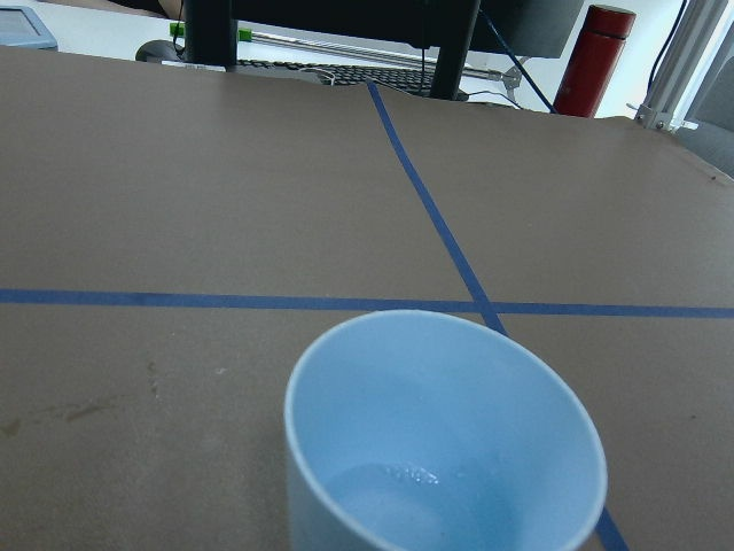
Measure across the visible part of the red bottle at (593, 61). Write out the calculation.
Actual size ≈ 6.1 cm
Endpoints: (572, 54), (614, 69)
Apparent size = √((614 − 572)² + (69 − 54)²) = 45 px
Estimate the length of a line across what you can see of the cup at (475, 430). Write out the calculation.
Actual size ≈ 7.5 cm
Endpoints: (284, 430), (595, 430)
Apparent size = 595 − 284 = 311 px
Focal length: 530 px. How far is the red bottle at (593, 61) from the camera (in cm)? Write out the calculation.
Depth = focal length × actual size / apparent size = 530 × 6.1 / 45 = 71.8 cm
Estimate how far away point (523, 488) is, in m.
0.151
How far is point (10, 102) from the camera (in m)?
0.426
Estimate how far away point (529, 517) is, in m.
0.145
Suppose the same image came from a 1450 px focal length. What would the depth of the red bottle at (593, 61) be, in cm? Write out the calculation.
Depth = focal length × actual size / apparent size = 1450 × 6.1 / 45 = 196.6 cm
